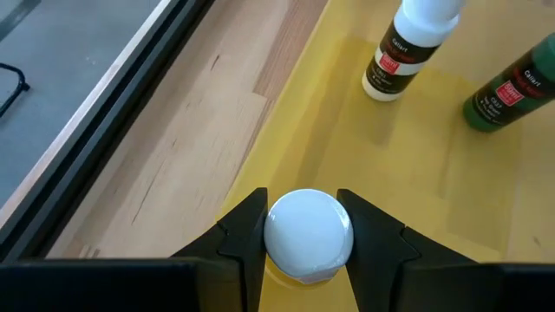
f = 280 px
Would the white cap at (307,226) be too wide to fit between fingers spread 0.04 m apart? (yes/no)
no
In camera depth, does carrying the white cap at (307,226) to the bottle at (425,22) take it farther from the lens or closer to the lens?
farther
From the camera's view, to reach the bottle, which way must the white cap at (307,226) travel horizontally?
right
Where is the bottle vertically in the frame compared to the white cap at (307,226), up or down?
up
